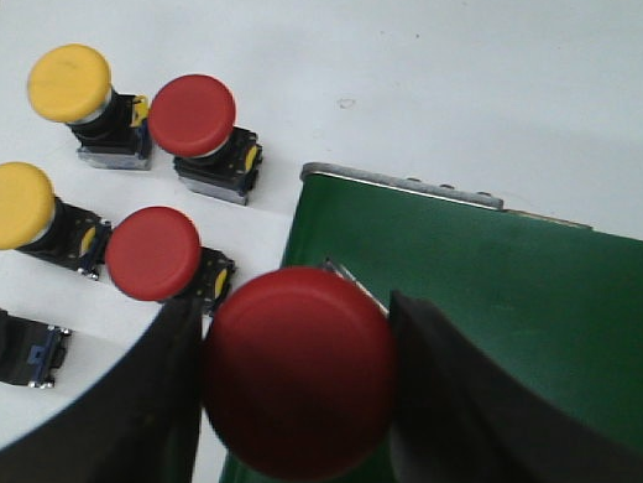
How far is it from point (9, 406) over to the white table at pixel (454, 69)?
Looks like 28.6 centimetres.
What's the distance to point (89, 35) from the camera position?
It's roughly 35.3 centimetres from the lens.
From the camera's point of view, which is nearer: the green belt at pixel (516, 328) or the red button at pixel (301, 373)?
The red button is closer.
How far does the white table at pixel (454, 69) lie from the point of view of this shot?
About 32.9 centimetres from the camera.
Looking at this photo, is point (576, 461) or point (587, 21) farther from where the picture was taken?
Point (587, 21), I'd say.
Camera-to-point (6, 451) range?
Somewhere near 7.0 centimetres.
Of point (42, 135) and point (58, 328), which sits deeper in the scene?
Point (42, 135), I'd say.
